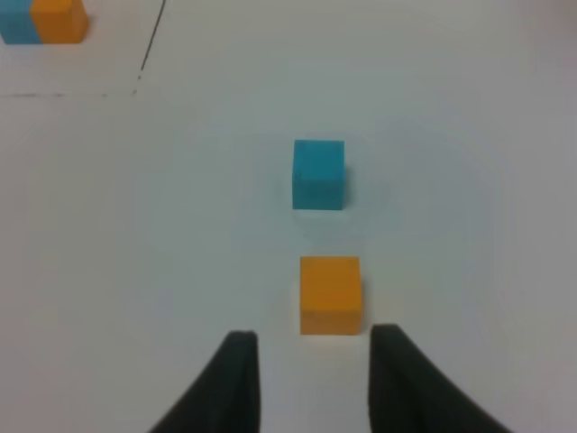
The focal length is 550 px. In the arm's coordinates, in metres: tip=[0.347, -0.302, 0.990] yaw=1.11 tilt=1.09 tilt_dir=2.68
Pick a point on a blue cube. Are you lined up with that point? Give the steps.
Blue cube: pixel (318, 174)
Going straight down, the gripper lands: below the picture
Offset right in the picture ≈ 0.030 m
Offset up in the picture ≈ 0.232 m
Picture right, in the arm's axes = (cos(yaw), sin(yaw)) = (cos(1.11), sin(1.11)) = (0.445, 0.896)
Picture up, in the arm's axes = (-sin(yaw), cos(yaw)) = (-0.896, 0.445)
Move = offset right × picture right + offset up × picture up = 0.030 × (0.445, 0.896) + 0.232 × (-0.896, 0.445) = (-0.195, 0.130) m
New position = tip + move = (0.347, -0.302) + (-0.195, 0.130) = (0.152, -0.172) m
Length of the move = √((-0.195)² + 0.130²) = 0.234 m
Lined up (within 0.02 m)? 0.234 ≥ 0.02, so no
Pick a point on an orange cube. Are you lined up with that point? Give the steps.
Orange cube: pixel (330, 294)
Going straight down, the gripper lands: below the picture
Offset right in the picture ≈ 0.032 m
Offset up in the picture ≈ 0.133 m
Picture right, in the arm's axes = (cos(yaw), sin(yaw)) = (cos(1.11), sin(1.11)) = (0.445, 0.896)
Picture up, in the arm's axes = (-sin(yaw), cos(yaw)) = (-0.896, 0.445)
Move = offset right × picture right + offset up × picture up = 0.032 × (0.445, 0.896) + 0.133 × (-0.896, 0.445) = (-0.105, 0.088) m
New position = tip + move = (0.347, -0.302) + (-0.105, 0.088) = (0.242, -0.214) m
Length of the move = √((-0.105)² + 0.088²) = 0.137 m
Lined up (within 0.02 m)? 0.137 ≥ 0.02, so no
